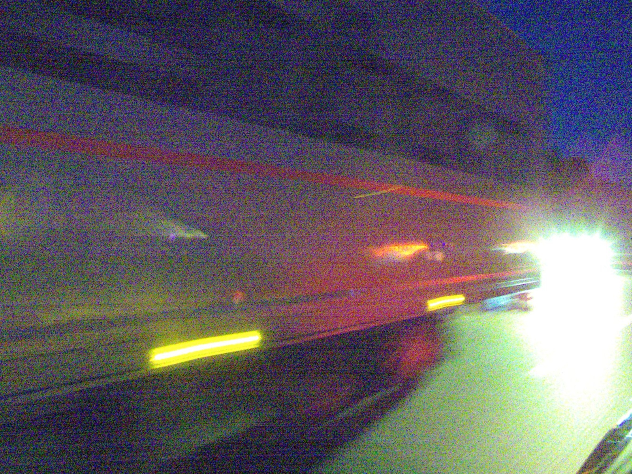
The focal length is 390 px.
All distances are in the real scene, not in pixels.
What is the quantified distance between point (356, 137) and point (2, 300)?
235 cm

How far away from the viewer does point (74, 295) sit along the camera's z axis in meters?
1.77

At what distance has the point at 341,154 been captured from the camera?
2.94m

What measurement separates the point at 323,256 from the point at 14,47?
201 cm

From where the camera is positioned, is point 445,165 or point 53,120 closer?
point 53,120

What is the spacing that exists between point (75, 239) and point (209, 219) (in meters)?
0.67

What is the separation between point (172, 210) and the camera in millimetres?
2082

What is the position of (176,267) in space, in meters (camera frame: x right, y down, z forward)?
(-0.75, 0.16, 2.09)

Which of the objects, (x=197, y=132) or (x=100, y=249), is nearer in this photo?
(x=100, y=249)

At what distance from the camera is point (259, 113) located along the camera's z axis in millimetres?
2445

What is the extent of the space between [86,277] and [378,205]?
2.18 metres

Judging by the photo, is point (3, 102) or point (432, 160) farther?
point (432, 160)

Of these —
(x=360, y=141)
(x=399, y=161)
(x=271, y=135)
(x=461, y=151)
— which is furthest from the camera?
(x=461, y=151)

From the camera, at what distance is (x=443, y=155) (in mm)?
3802

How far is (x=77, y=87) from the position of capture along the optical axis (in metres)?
1.77

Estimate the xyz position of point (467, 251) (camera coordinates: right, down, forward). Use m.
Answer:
(1.62, 0.15, 4.21)

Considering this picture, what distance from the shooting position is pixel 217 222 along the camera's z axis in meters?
2.26

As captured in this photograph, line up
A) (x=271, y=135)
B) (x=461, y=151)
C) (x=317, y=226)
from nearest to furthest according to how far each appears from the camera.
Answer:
(x=271, y=135) < (x=317, y=226) < (x=461, y=151)

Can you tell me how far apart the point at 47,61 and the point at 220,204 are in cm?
102

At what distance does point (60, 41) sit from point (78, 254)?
0.93 m

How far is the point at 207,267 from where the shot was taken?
7.26ft

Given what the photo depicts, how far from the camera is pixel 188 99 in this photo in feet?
6.86

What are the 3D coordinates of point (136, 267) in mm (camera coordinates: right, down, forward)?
(-893, 144, 1942)
